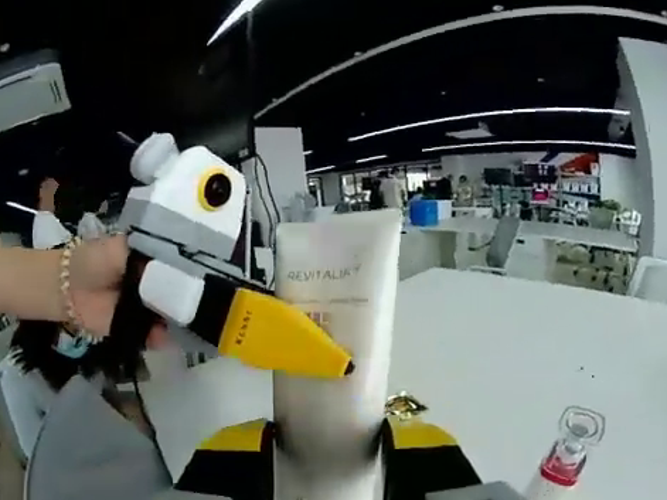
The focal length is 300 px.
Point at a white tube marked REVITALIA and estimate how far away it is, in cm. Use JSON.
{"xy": [330, 432], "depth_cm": 10.0}
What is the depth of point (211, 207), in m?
0.170
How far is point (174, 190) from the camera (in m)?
0.147
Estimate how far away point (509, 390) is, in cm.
41.2
